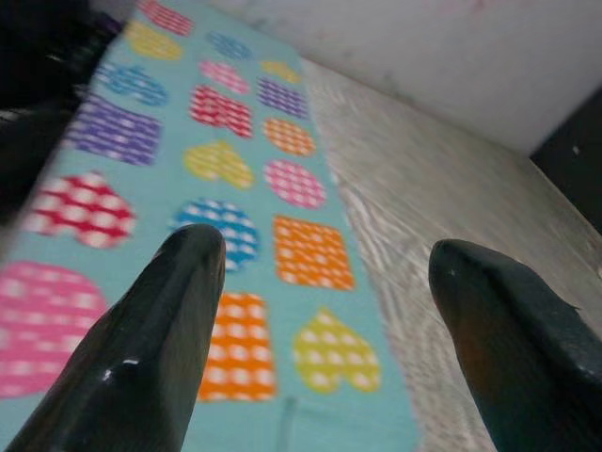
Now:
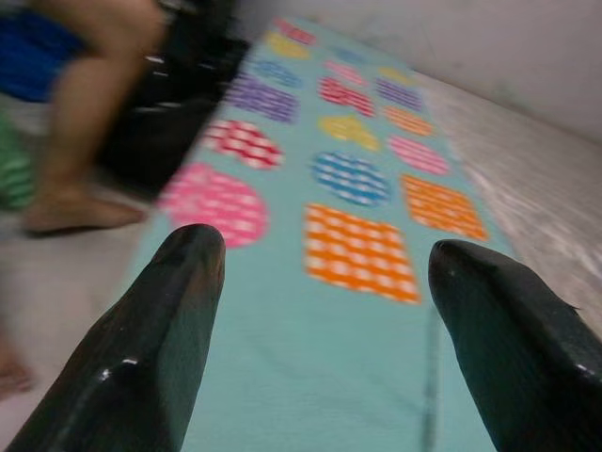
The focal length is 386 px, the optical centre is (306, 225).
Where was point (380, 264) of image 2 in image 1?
[238, 353]
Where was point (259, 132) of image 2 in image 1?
[106, 187]
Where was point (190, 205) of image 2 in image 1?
[3, 331]
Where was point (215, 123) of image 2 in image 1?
[47, 186]
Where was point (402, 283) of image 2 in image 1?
[259, 375]
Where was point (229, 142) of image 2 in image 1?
[65, 212]
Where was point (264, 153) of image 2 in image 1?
[111, 221]
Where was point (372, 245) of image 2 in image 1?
[231, 329]
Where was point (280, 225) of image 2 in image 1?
hidden
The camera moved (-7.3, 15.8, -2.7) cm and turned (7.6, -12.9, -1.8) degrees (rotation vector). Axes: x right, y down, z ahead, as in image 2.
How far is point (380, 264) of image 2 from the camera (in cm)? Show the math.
In image 1: (238, 353)
Lens distortion: small
With the camera's turn undone = (238, 353) rotated by (-7.6, 12.9, 1.8) degrees = (319, 409)
Shift in y = 409 − 264 = 145 px
Pixels from centre = 409 − 225 = 184 px
Depth = (focal length × move down − pixels from centre × move ahead) / shift = (386 × 15.8 − 184 × (-2.7)) / 145 = (6098.8 − (-496.8)) / 145 = 6595.6 / 145 = 45.5 cm
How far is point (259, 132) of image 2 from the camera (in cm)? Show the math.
In image 1: (106, 187)
Lens distortion: small
With the camera's turn undone = (106, 187) rotated by (-7.6, 12.9, 1.8) degrees = (207, 235)
Shift in y = 235 − 132 = 103 px
Pixels from centre = 235 − 225 = 10 px
Depth = (focal length × move down − pixels from centre × move ahead) / shift = (386 × 15.8 − 10 × (-2.7)) / 103 = (6098.8 − (-27)) / 103 = 6125.8 / 103 = 59.5 cm
